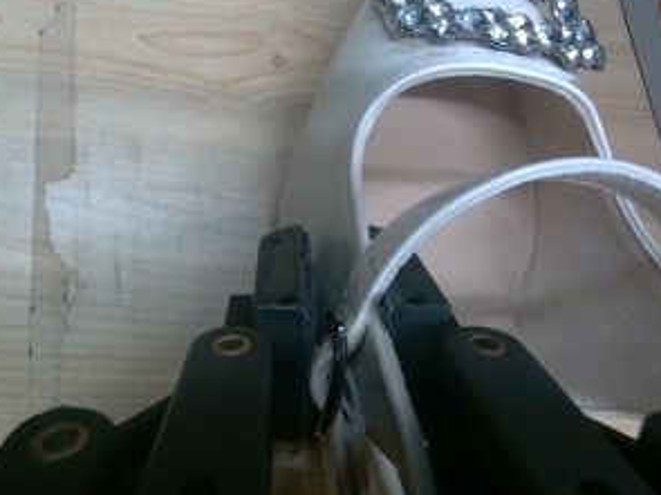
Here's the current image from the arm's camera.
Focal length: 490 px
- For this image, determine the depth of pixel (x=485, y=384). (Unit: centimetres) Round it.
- 7 cm
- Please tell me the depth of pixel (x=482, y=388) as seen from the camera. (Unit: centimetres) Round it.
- 6 cm
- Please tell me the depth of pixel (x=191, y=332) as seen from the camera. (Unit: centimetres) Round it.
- 12 cm
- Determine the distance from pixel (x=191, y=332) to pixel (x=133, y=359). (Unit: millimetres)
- 16 mm
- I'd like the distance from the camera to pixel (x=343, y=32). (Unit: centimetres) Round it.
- 16 cm
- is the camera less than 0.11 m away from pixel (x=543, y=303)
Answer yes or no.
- No
